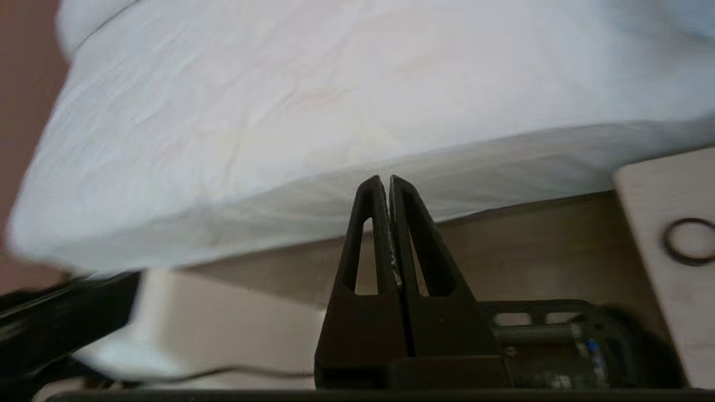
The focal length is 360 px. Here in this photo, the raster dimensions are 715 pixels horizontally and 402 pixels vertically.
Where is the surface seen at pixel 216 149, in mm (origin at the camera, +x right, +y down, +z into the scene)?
(-311, -114, 789)

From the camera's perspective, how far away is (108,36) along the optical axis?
4.277ft

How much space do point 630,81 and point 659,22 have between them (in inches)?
3.14

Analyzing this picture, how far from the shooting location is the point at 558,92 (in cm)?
49.6

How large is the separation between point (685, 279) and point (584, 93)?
0.262m

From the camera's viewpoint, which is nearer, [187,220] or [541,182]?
[541,182]

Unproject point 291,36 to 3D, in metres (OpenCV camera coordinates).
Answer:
(-0.149, -0.374, 0.810)

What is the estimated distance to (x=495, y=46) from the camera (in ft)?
1.820

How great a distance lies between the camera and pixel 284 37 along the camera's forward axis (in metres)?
0.819

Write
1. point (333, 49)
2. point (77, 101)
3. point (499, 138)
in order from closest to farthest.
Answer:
1. point (499, 138)
2. point (333, 49)
3. point (77, 101)

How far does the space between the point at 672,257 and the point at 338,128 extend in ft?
1.699

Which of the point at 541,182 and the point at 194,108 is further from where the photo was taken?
the point at 194,108

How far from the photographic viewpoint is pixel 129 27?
1.244 meters

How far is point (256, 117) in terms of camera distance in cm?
76.3

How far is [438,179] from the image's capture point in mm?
614

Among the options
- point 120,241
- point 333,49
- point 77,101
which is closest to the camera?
point 333,49

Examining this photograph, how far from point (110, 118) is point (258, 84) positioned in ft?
1.926

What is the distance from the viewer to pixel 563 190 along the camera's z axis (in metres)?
0.625

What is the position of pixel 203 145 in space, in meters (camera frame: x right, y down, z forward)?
(-0.350, -0.126, 0.814)

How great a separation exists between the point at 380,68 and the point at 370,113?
0.091 m

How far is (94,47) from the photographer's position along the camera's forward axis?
132.4 cm

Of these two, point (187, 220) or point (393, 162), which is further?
point (187, 220)

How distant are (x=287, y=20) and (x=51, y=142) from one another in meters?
0.963
